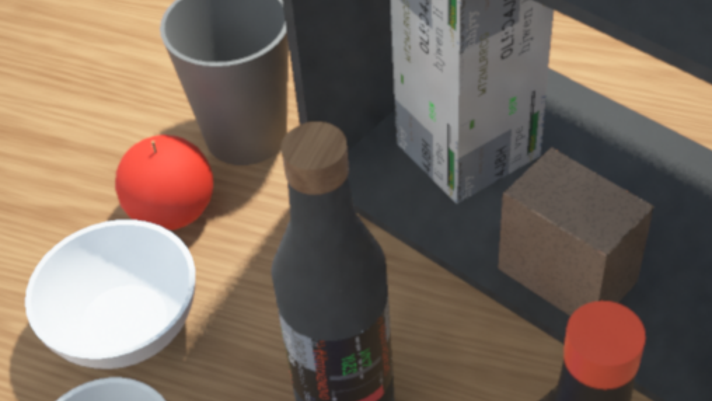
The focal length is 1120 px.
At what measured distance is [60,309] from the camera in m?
0.726

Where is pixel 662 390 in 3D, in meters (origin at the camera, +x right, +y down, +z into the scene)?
(0.183, 0.114, 0.670)

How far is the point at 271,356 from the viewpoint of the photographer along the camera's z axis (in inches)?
28.02

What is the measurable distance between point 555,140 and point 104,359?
351 mm

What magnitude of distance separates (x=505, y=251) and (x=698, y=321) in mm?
128

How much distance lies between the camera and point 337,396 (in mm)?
622

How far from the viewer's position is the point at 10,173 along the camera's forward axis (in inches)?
32.57

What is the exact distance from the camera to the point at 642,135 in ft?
2.638

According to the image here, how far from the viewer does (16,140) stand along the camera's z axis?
2.784 feet

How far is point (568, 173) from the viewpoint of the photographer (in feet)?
2.240

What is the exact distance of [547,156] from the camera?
0.693 meters

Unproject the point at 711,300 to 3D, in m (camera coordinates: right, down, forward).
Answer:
(0.226, 0.064, 0.709)

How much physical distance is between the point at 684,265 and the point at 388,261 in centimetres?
19.4

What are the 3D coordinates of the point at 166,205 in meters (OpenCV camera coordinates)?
(-0.126, 0.003, 0.743)

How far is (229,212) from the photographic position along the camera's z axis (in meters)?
0.791
